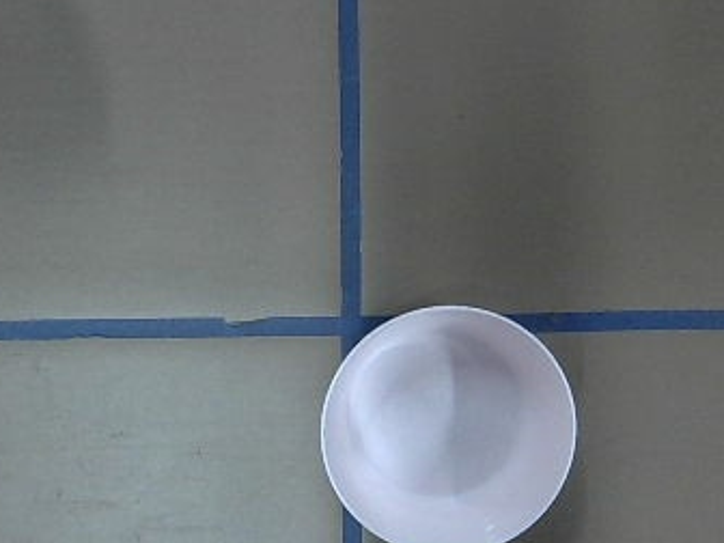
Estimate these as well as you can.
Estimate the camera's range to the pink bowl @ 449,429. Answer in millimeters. It's 505 mm away.
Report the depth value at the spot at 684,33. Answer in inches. 19.8 in, roughly.
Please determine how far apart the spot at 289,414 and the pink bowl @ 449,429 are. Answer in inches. Just about 3.2 in.
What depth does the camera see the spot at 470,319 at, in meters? It's 0.479 m away.
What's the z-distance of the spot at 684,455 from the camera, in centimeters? Approximately 51.2 cm.
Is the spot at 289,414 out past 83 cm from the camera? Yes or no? no
